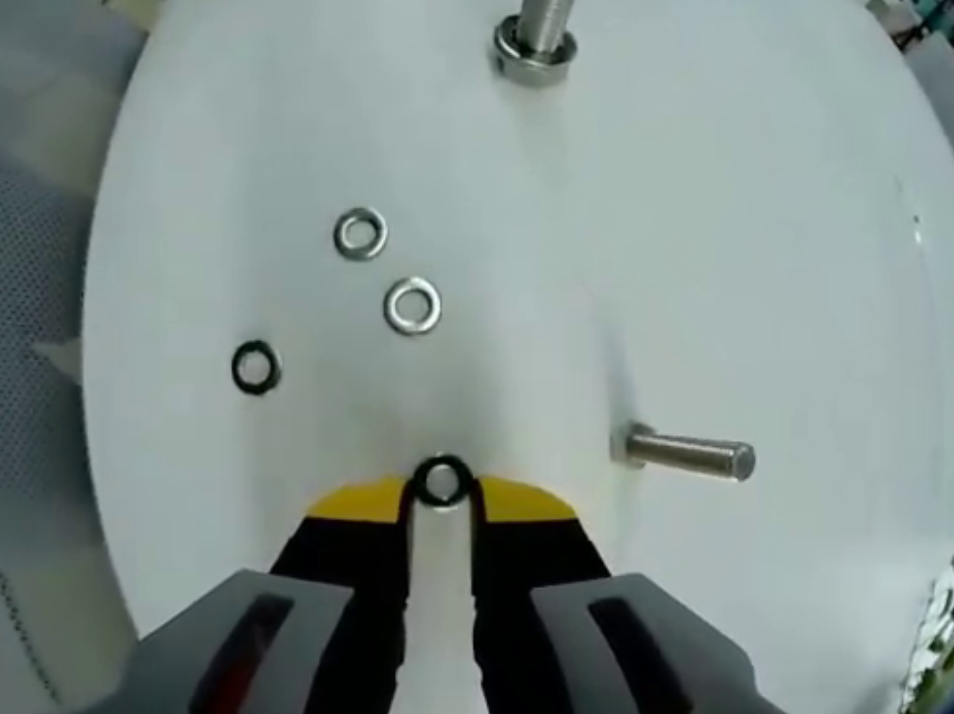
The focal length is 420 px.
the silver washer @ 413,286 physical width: 1.8 cm.
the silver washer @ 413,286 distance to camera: 13.7 cm.
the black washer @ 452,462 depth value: 12.3 cm.
